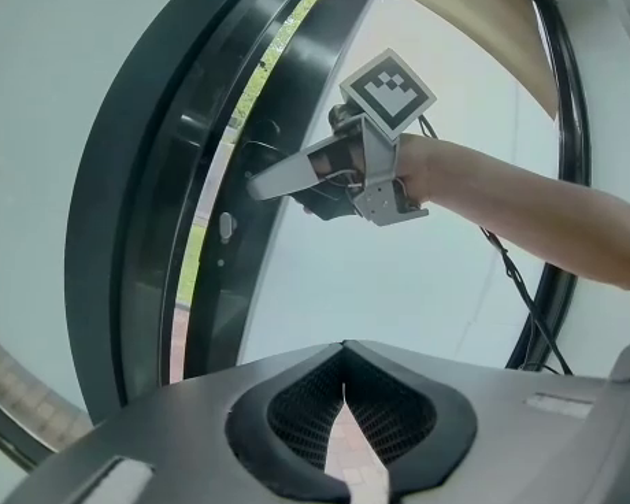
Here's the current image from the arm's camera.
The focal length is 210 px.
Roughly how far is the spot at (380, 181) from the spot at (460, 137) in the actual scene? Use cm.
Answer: 24.4 cm
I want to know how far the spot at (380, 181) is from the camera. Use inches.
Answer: 7.1 in
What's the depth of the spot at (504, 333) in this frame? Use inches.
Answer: 14.3 in
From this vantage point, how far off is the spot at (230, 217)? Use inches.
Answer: 9.3 in
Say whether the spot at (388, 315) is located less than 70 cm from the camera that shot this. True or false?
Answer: True
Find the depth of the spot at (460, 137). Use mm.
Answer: 271 mm
